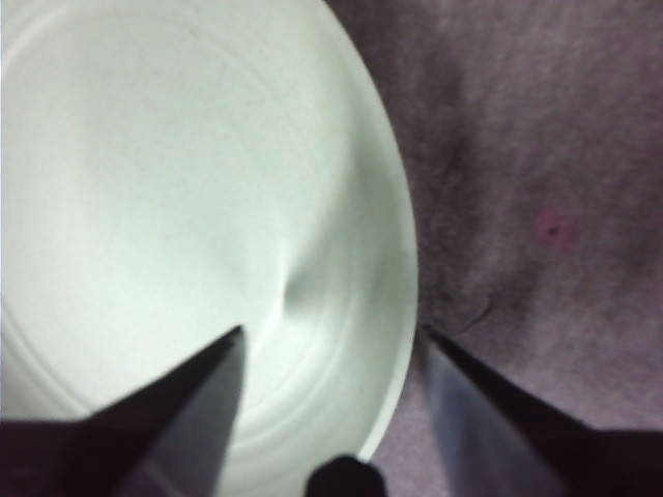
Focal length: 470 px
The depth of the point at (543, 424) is 8.4 centimeters.
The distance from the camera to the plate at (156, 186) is 15.6 centimeters.
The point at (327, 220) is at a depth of 13.7 centimeters.
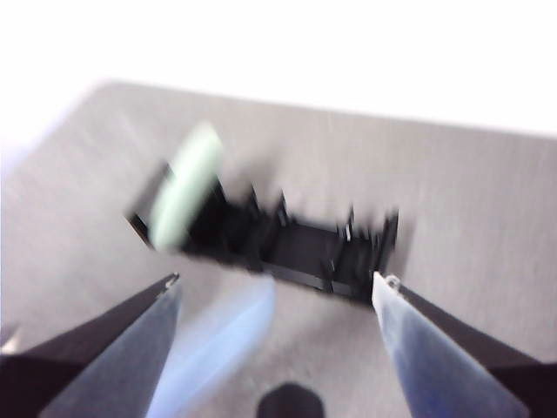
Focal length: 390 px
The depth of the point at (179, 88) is 94.7 centimeters.
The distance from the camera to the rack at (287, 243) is 63.0 centimeters.
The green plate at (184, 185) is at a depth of 54.7 centimeters.
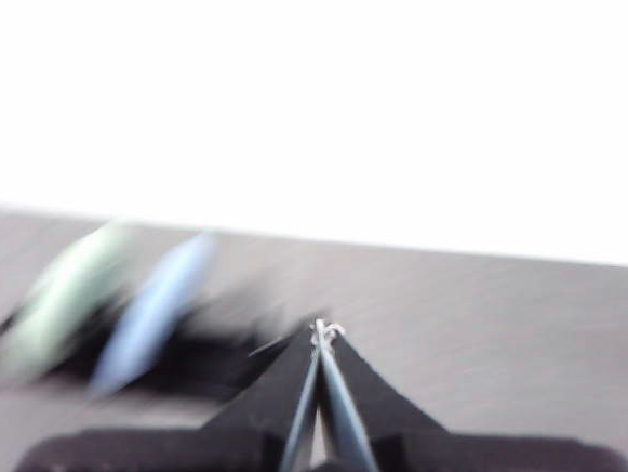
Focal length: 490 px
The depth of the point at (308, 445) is 11.3 centimeters.
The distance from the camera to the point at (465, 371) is 62.1 centimeters.
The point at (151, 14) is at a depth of 78.0 centimeters.
